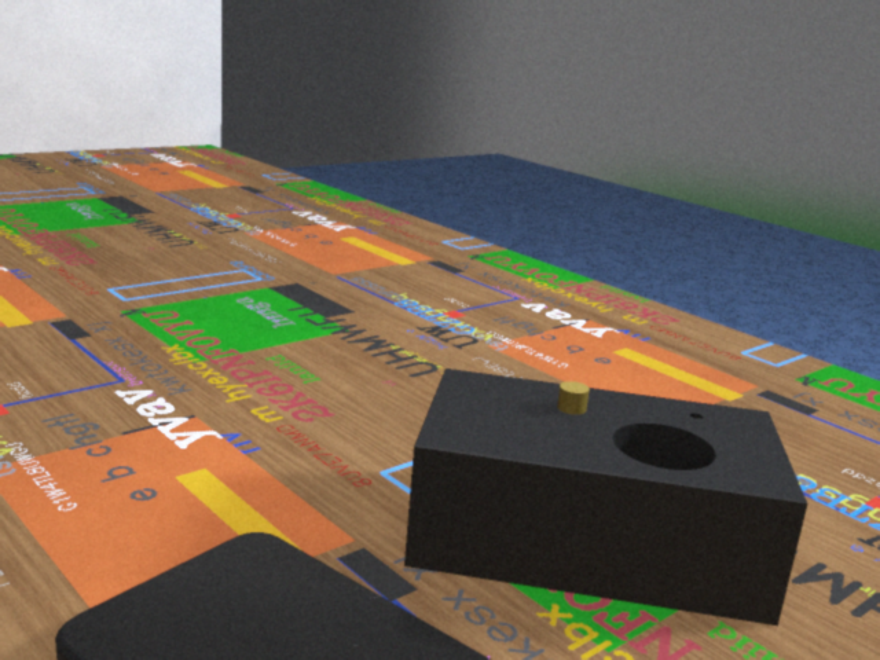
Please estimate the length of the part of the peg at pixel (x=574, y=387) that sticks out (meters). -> 0.008 m.
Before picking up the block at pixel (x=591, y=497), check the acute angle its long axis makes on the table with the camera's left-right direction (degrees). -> 9 degrees.
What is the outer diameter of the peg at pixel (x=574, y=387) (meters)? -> 0.010 m.
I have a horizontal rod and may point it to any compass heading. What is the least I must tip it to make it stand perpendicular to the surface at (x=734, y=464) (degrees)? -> 90 degrees.
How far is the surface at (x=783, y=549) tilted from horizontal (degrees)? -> 90 degrees.
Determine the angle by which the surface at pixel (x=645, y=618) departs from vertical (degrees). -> 90 degrees.
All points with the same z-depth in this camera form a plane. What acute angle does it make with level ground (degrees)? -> 70 degrees.
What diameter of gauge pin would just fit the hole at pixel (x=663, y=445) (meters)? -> 0.033 m.
